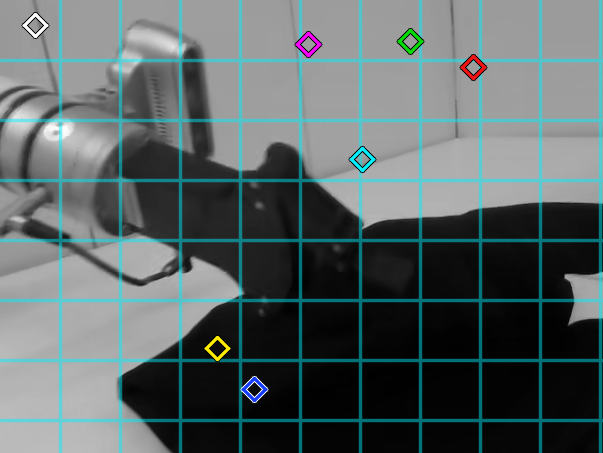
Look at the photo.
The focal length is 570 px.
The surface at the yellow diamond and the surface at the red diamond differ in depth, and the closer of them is the surface at the yellow diamond.
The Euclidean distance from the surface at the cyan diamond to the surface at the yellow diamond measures 70.5 cm.
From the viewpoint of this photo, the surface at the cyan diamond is 106.5 cm away.
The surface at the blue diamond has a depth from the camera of 35.6 cm.
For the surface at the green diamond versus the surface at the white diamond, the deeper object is the surface at the green diamond.
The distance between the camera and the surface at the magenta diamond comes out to 94.3 cm.
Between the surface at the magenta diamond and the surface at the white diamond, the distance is 41.7 cm.
